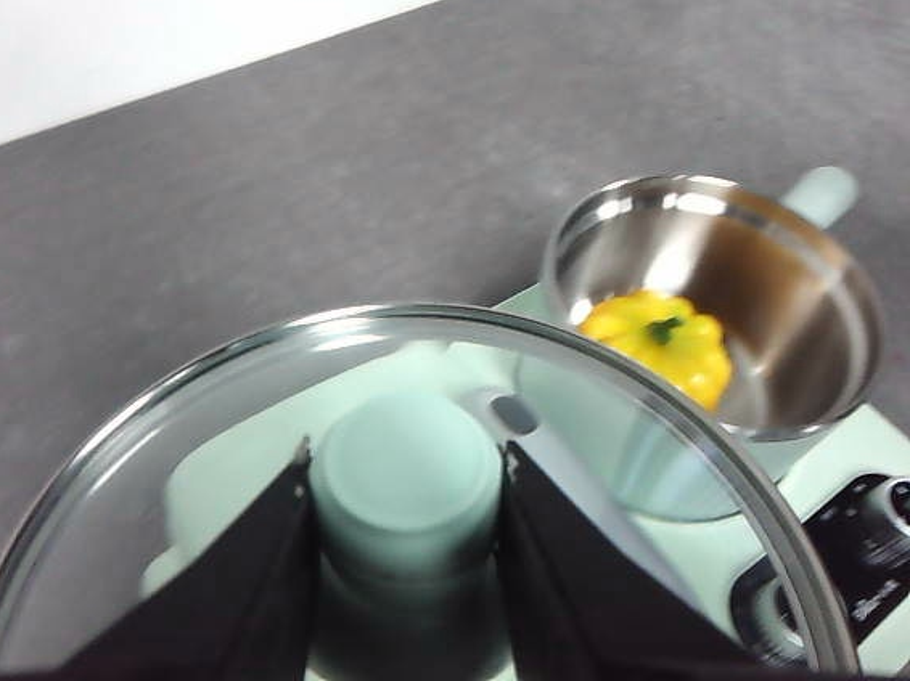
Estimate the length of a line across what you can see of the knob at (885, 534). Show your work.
Physical span ≈ 4.1 cm
Endpoints: (885, 481), (885, 566)
Apparent span = 566 − 481 = 85 px
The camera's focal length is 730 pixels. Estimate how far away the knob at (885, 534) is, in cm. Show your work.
Depth = focal length × physical span ÷ apparent span = 730 × 4.1 ÷ 85 = 35.2 cm
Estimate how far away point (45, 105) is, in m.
0.59
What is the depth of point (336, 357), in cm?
17.7
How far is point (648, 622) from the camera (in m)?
0.07
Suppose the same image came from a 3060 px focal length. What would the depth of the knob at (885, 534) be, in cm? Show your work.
Depth = focal length × physical span ÷ apparent span = 3060 × 4.1 ÷ 85 = 147.6 cm
